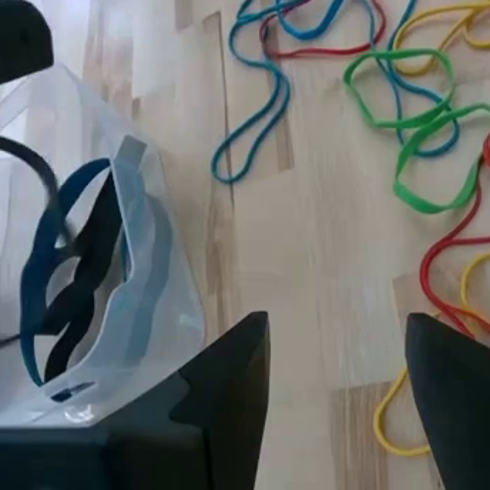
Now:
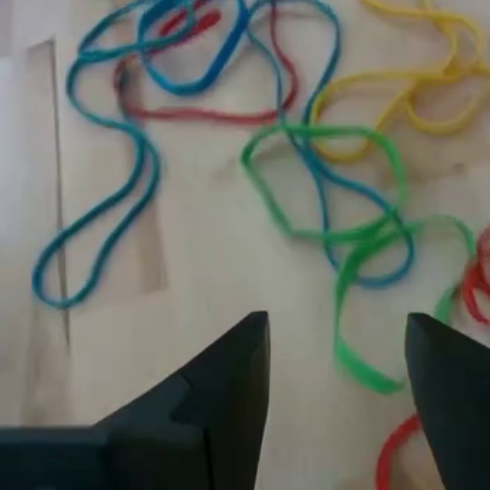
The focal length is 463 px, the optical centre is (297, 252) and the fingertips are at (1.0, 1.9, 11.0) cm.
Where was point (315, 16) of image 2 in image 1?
out of view
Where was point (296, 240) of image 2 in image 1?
[379, 131]
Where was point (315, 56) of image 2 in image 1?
[399, 0]
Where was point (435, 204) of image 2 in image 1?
[477, 98]
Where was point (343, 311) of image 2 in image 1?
[405, 171]
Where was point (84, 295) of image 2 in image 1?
[242, 174]
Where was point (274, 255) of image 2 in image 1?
[363, 141]
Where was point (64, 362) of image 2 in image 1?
[231, 216]
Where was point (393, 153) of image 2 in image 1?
[450, 65]
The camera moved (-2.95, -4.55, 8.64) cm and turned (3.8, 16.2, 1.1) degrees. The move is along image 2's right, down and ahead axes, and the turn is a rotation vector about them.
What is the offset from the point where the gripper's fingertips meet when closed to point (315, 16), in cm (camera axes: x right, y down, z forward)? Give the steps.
Same point in image 1: out of view, so can't triangulate
Estimated depth ≈ 20.9 cm
Right of the camera = (x − centre x) × depth ÷ focal length = (315 − 297) × 20.9 ÷ 463 = 0.8 cm
Down from the camera = (y − centre y) × depth ÷ focal length = (16 − 252) × 20.9 ÷ 463 = -10.7 cm
Offset = (right, down, depth) − fingertips = (0.8, -10.7, 20.9) − (1.0, 1.9, 11.0) = (-0.2, -12.6, 9.9) cm
Between the fingers? no
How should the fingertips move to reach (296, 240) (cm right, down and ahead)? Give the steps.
Same point in image 1: (379, 131)
Lens distortion: small
With the camera's turn undone = (379, 131) rotated by (-3.8, -16.2, -1.1) degrees = (245, 164)
Parallax in y = 164 − 240 = -76 px
Pixels from centre = 164 − 252 = -88 px
Depth = (focal length × move down − pixels from centre × move ahead) ÷ parallax = (463 × (-4.55) − (-88) × 8.64) ÷ (-76) = (-2106.65 − (-760.32)) ÷ (-76) = -1346.33 ÷ (-76) = 17.7 cm
Right of the camera = (x − centre x) × depth ÷ focal length = (296 − 297) × 17.7 ÷ 463 = 0.0 cm
Down from the camera = (y − centre y) × depth ÷ focal length = (240 − 252) × 17.7 ÷ 463 = -0.5 cm
Offset = (right, down, depth) − fingertips = (0.0, -0.5, 17.7) − (1.0, 1.9, 11.0) = (-1.0, -2.4, 6.7) cm
Between the fingers? no
